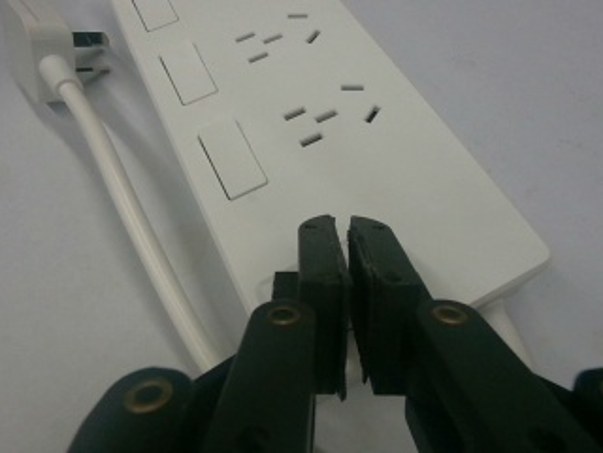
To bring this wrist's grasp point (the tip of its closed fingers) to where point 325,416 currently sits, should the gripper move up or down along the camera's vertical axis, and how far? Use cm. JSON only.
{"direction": "down", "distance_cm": 5.0}

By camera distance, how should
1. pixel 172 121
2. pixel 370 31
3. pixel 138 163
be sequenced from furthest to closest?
1. pixel 370 31
2. pixel 138 163
3. pixel 172 121

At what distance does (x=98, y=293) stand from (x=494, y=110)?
16.7cm

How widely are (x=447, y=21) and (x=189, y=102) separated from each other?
12.8cm

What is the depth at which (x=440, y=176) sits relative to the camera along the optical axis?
0.412 feet

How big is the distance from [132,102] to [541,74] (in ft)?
0.582

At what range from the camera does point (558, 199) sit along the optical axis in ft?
0.483

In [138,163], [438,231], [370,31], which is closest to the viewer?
[438,231]

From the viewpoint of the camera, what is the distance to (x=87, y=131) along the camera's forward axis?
0.460ft

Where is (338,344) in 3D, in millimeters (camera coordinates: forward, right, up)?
(77, 7, -22)

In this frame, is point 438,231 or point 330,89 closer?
point 438,231

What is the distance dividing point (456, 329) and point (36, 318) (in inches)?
5.47

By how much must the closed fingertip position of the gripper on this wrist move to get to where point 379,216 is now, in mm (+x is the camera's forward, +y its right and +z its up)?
(9, 13, 9)

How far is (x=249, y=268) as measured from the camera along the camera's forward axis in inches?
4.62

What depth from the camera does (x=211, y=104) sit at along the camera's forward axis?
0.475ft

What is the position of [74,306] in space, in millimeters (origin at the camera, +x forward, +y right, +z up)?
(142, -78, -28)

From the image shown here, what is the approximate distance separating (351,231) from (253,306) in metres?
0.030

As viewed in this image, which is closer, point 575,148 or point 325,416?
point 325,416

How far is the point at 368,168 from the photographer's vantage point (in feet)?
0.422

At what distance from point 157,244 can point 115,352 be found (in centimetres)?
4.1

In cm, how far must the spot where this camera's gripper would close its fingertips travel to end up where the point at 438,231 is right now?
3.1

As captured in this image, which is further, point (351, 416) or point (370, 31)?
point (370, 31)

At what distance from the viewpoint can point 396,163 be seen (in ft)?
0.422

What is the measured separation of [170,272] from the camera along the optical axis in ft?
0.399

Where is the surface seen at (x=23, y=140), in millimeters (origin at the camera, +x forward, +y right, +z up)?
(175, -119, 37)

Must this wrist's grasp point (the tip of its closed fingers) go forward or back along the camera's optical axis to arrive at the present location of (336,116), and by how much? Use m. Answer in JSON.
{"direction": "forward", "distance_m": 0.026}

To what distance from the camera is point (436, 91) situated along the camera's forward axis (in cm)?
17.2
